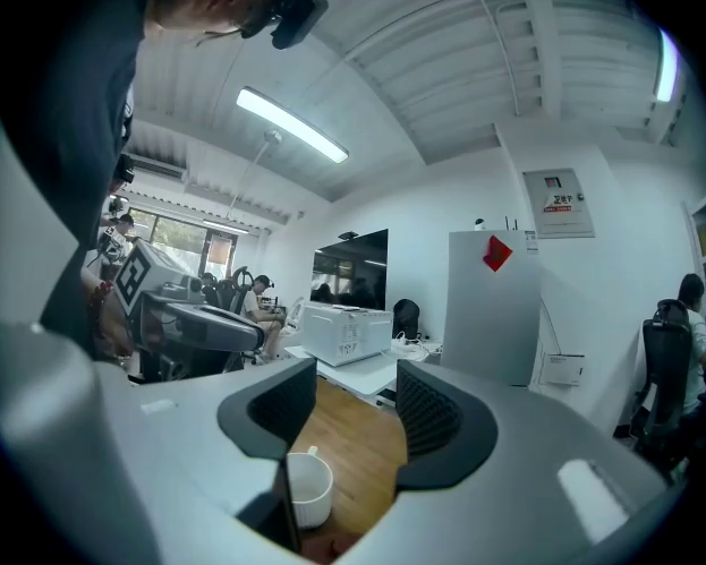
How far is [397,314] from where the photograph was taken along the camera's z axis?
4.674ft

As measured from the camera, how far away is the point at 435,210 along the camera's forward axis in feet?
5.070

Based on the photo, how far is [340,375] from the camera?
0.658 metres

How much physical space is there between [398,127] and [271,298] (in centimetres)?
421.4

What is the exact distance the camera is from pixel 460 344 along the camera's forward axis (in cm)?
80.1

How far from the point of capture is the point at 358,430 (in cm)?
36.3

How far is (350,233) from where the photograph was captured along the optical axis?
77.21 inches

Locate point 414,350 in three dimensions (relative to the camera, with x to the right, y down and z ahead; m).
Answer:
(0.414, 0.464, 1.085)

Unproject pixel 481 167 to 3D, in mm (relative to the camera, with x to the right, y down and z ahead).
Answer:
(1212, -1089, 1197)

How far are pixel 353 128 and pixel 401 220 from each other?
125.4 cm

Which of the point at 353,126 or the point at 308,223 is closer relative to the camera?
the point at 353,126

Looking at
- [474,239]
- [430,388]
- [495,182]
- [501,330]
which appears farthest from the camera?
[495,182]

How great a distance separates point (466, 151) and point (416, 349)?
2.003 metres

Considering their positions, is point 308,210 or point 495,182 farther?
point 308,210

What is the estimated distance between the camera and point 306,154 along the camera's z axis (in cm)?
206.6

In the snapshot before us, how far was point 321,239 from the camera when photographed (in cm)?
300.0

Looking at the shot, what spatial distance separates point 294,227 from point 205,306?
13.626ft

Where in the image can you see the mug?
(308, 488)
